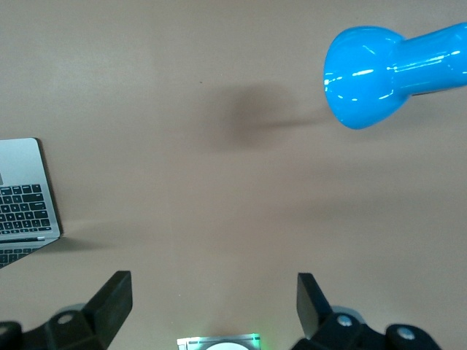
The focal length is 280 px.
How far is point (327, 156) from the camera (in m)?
0.57
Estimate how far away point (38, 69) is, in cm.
51.6
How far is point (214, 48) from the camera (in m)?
0.52
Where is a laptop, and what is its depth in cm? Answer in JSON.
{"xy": [30, 222], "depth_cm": 57.9}
